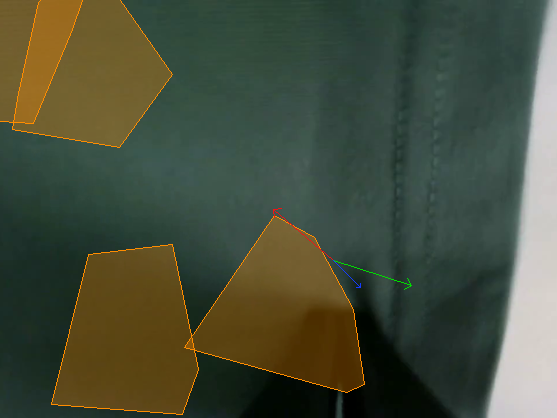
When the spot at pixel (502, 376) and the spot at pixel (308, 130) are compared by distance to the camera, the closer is the spot at pixel (308, 130).
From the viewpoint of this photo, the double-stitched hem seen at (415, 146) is eleven centimetres away.
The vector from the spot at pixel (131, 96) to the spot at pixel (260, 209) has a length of three centimetres.
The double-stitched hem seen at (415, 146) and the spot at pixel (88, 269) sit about seven centimetres from each other.
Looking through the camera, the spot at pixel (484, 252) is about twelve centimetres away.
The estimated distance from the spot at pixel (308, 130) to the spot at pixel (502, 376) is eight centimetres.
